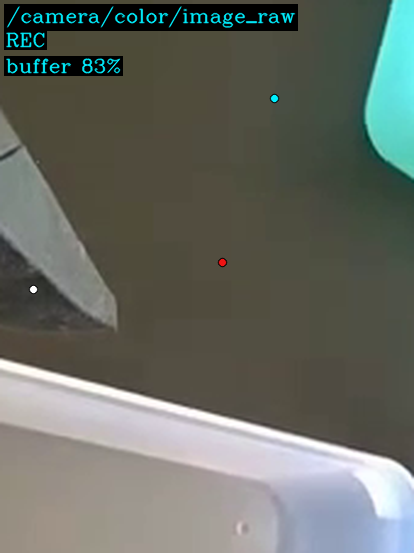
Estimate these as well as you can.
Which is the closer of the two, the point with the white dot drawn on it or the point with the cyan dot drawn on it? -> The point with the white dot drawn on it.
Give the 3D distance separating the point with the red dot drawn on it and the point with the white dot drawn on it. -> Approximately 21.0 centimetres.
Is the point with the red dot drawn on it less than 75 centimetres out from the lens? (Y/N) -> Y.
